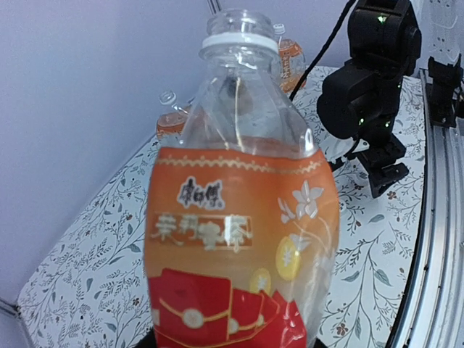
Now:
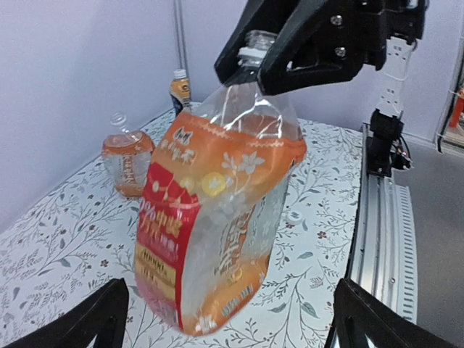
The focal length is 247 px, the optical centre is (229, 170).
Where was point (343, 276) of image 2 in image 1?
[415, 240]
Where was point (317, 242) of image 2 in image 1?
[387, 203]
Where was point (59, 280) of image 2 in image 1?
[130, 267]
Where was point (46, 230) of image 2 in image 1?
[112, 218]
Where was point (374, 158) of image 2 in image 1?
[436, 107]
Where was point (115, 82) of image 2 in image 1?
[157, 59]
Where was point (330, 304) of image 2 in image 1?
[403, 270]
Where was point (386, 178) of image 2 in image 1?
[451, 129]
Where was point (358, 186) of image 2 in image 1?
[423, 139]
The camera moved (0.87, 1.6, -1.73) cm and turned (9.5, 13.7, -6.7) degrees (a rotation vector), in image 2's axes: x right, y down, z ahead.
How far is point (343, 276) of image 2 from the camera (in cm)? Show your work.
Same point in image 1: (415, 240)
Lens distortion: too large to triangulate
Estimated depth ≈ 34.6 cm
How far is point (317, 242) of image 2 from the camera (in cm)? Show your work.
Same point in image 1: (387, 203)
Lens distortion: too large to triangulate
Estimated depth ≈ 40.6 cm
